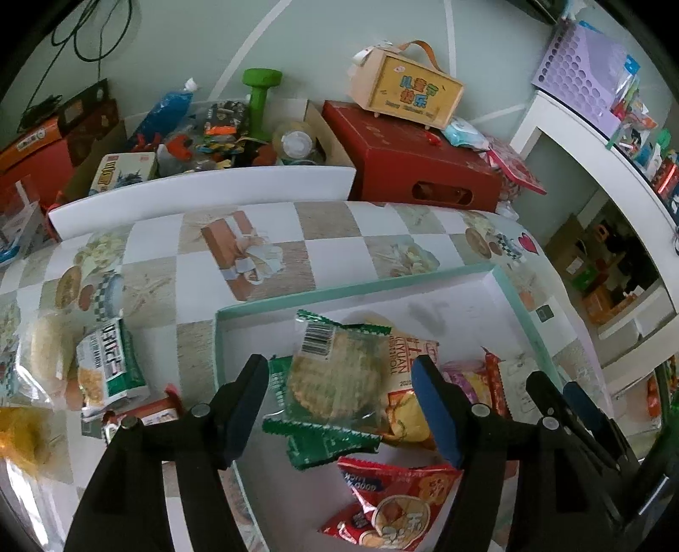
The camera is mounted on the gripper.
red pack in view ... yes
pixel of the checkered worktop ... (331,238)
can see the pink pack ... yes
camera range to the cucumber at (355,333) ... not in frame
